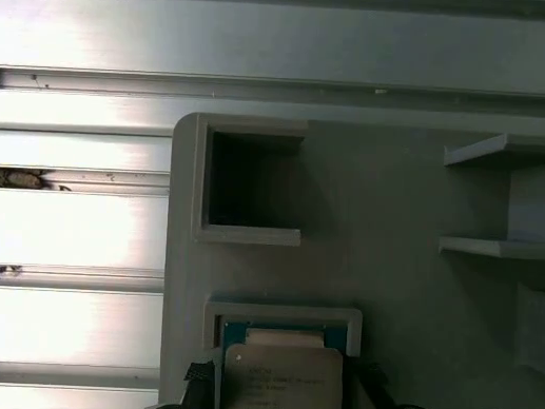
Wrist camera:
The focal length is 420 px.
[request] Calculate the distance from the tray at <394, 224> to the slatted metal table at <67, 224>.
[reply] 13.0 centimetres
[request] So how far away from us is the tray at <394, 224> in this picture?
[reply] 16.5 centimetres
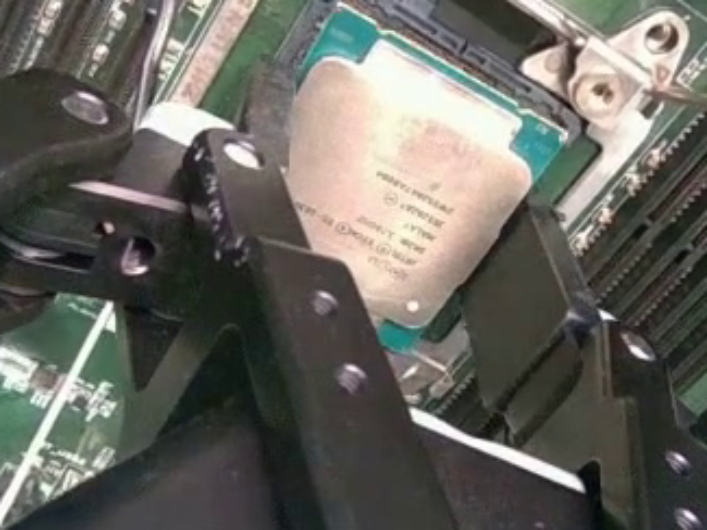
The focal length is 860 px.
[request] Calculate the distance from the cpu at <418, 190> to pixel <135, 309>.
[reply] 5.5 centimetres
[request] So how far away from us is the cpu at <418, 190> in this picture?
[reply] 14.5 centimetres
